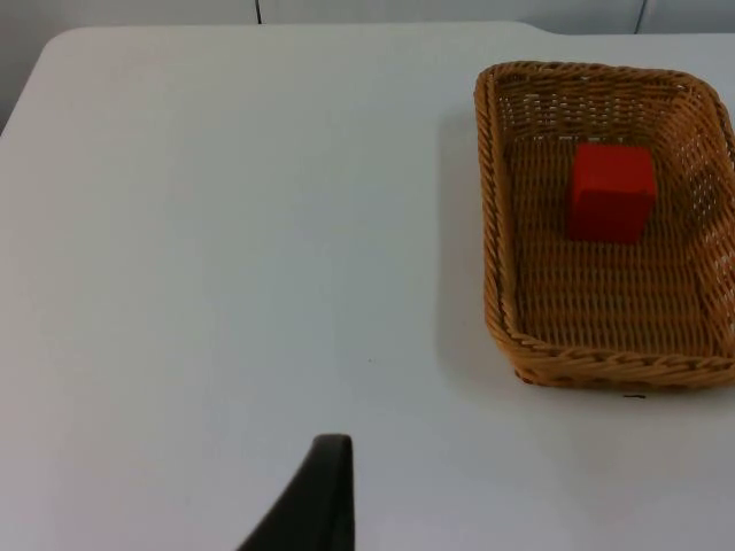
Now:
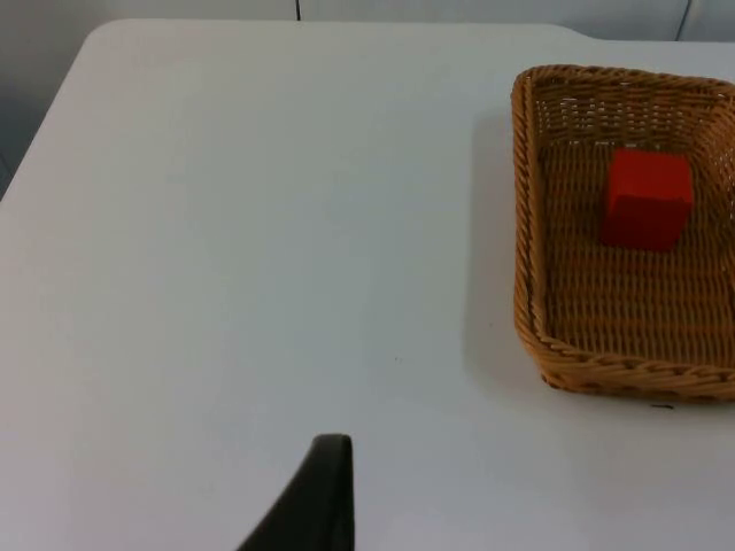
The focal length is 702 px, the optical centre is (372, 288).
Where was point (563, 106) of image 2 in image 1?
[526, 102]
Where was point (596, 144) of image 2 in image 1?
[560, 139]
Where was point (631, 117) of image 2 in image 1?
[593, 111]
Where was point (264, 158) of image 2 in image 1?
[229, 164]
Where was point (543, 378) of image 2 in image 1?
[516, 373]
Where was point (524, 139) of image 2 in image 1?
[488, 136]
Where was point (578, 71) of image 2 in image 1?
[539, 67]
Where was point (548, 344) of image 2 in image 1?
[519, 341]
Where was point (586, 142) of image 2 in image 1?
[550, 138]
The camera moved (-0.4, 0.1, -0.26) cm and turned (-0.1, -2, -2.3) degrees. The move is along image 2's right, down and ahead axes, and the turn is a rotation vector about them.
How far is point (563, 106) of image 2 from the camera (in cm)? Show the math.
In image 1: (526, 102)
Lens distortion: small
Without the rotation = (526, 102) rotated by (0.1, 2, 2.3) degrees = (559, 106)
Disparity in x = 559 - 563 = -4 px, too small to triangulate
Depth by eye ≈ 58.1 cm
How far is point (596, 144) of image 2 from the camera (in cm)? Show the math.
In image 1: (560, 139)
Lens distortion: small
Without the rotation = (560, 139) rotated by (0.1, 2, 2.3) degrees = (593, 144)
Disparity in x = 593 - 596 = -3 px, too small to triangulate
Depth by eye ≈ 59.4 cm
